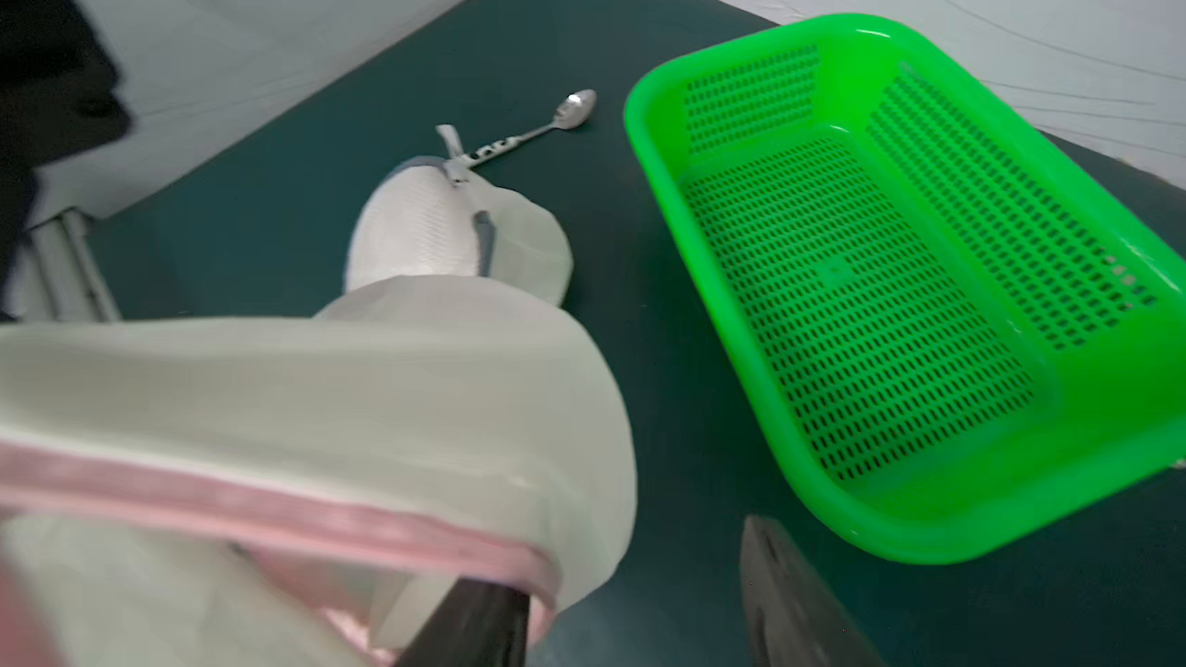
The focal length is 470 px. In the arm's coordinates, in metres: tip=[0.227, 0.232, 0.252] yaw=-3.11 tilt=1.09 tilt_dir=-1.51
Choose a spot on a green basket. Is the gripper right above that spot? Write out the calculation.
Green basket: pixel (984, 354)
Where the gripper would land: (657, 610)
Error right in the picture: about 0.259 m
Error up in the picture: about 0.156 m
Picture right, in the arm's axes = (cos(yaw), sin(yaw)) = (cos(-3.11), sin(-3.11)) = (-1.000, -0.032)
Picture up, in the arm's axes = (-sin(yaw), cos(yaw)) = (0.032, -1.000)
Move = error right * picture right + error up * picture up = 0.259 * (-1.000, -0.032) + 0.156 * (0.032, -1.000) = (-0.254, -0.164) m
New position = tip + move = (0.227, 0.232) + (-0.254, -0.164) = (-0.027, 0.068) m
Length of the move = sqrt((-0.254)^2 + (-0.164)^2) = 0.302 m
Lined up (within 0.02 m)? 0.302 >= 0.02, so no
